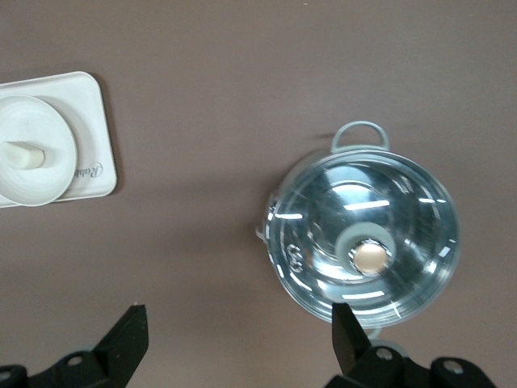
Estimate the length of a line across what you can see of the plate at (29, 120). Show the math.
Physical span ≈ 19.5 cm
Edge pixels: (38, 99), (38, 205)
Span in the image = 205 - 99 = 106 px
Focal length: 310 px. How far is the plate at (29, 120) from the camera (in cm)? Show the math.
Depth = focal length · physical span / span in the image = 310 · 19.5 / 106 = 57.0 cm
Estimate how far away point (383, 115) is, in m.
0.503
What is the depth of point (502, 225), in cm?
51.0
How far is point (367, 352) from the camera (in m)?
0.107
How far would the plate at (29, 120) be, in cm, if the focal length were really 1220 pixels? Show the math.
Depth = focal length · physical span / span in the image = 1220 · 19.5 / 106 = 224.4 cm
